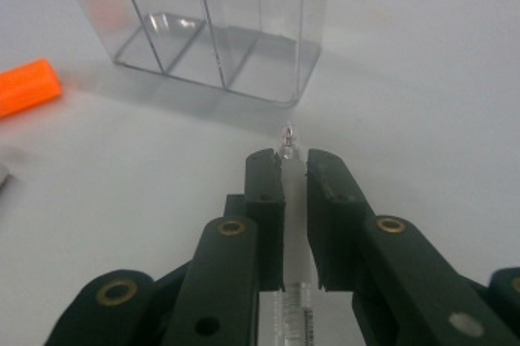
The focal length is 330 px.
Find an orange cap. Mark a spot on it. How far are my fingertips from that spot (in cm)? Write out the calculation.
Where the fingertips would meet: at (293, 198), depth ≈ 11.2 cm
Orange cap: at (24, 86), depth ≈ 18.2 cm
Ahead = object depth − fingertip depth = 18.2 − 11.2 = 7.0 cm
Right of the fingertips ≈ -14.6 cm
Down from the fingertips ≈ -5.9 cm
Distance = √(ahead² + right² + down²) = √(7.0² + (-14.6)² + (-5.9)²) = 17.2 cm
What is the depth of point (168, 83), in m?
0.199
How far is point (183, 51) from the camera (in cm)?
18.8
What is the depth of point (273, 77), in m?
0.192
